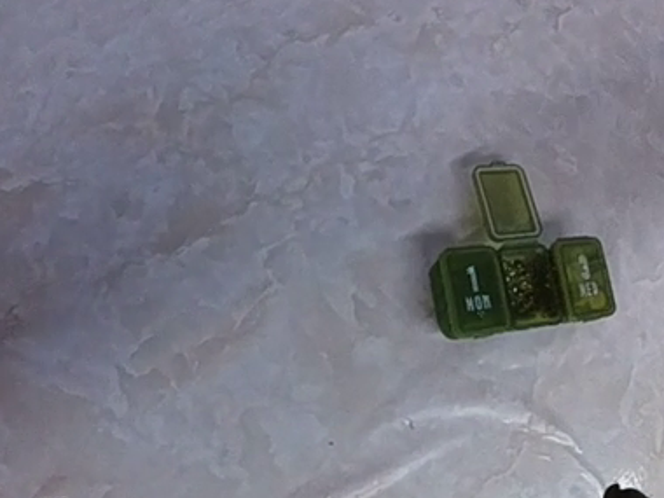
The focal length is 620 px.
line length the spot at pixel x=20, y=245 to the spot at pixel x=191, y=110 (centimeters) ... 10.6
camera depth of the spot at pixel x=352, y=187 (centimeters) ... 29.8
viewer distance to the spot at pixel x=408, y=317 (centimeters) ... 28.4
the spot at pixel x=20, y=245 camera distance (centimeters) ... 26.2
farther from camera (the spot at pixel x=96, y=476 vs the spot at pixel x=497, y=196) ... spot at pixel x=497, y=196
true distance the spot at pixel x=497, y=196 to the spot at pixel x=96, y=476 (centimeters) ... 22.6
